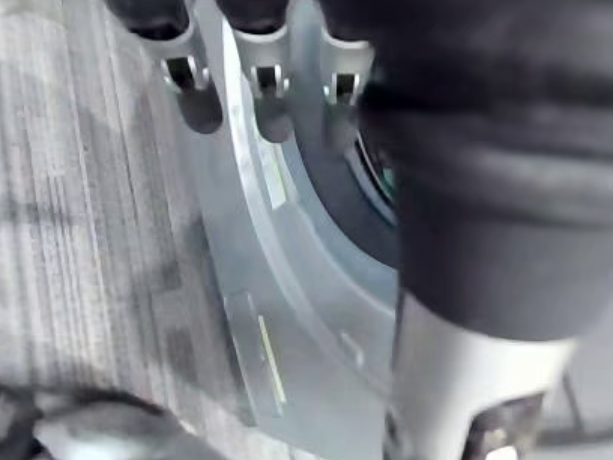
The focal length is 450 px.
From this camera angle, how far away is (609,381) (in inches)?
6.50

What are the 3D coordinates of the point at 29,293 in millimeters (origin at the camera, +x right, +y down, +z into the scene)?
(-301, 70, 512)

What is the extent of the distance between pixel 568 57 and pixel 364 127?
0.028 metres

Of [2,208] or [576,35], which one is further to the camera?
[2,208]

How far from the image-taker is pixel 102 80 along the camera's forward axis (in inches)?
23.49

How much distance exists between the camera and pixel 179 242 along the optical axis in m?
0.591

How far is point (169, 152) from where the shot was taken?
0.612 m

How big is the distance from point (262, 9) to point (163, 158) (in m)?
0.561

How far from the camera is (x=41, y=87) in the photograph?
56.5 cm

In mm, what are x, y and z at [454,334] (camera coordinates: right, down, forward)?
(21, 15, 64)

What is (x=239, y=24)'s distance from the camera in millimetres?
117

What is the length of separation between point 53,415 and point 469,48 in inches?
21.93

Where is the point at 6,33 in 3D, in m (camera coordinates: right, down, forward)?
(-0.356, -0.234, 0.561)

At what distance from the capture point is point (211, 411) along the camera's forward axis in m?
0.558

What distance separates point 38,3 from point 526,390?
703mm

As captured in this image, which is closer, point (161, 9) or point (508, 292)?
point (508, 292)

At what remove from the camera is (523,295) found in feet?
0.191

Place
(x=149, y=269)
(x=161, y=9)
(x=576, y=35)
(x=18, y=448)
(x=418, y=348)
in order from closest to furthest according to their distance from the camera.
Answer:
(x=576, y=35)
(x=418, y=348)
(x=161, y=9)
(x=18, y=448)
(x=149, y=269)

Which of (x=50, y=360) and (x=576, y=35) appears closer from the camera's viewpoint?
(x=576, y=35)

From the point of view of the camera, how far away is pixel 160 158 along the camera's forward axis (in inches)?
23.83

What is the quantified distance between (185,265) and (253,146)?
0.226 metres

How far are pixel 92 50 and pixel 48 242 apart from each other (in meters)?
0.255

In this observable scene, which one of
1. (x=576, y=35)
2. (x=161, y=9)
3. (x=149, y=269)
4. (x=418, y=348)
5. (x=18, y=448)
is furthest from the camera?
(x=149, y=269)
